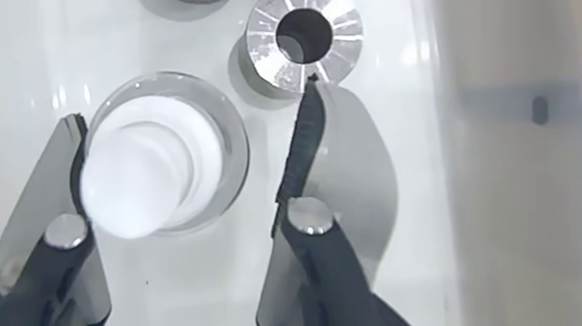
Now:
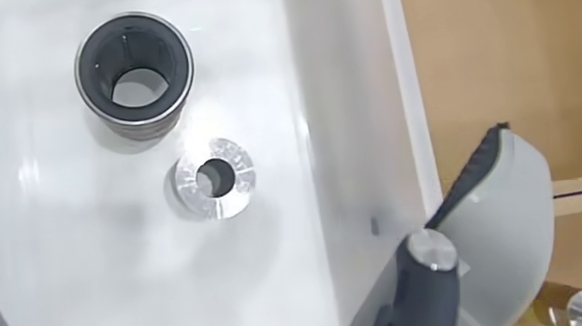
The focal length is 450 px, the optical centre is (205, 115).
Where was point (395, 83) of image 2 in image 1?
out of view
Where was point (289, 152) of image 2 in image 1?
[399, 21]
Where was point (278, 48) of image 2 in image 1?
out of view
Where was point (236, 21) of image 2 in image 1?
out of view
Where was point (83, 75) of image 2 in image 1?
out of view
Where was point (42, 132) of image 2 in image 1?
out of view
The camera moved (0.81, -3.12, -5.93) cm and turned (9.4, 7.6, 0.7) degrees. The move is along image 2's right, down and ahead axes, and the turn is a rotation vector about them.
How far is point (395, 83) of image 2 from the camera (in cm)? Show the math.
Same point in image 1: out of view, so can't triangulate
Estimated depth ~ 17.8 cm
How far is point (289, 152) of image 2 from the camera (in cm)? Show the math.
Same point in image 1: (399, 21)
Lens distortion: small
Corrected for the turn = (399, 21) rotated by (-9.4, -7.6, -0.7) degrees = (328, 97)
Parallax in y = 97 - 152 = -55 px
Pixels from centre = 97 - 115 = -18 px
Depth = (focal length * move down - pixels from centre * move ahead) / parallax = (450 * (-3.12) - (-18) * (-5.93)) / (-55) = (-1404 - 106.74) / (-55) = -1510.74 / (-55) = 27.5 cm
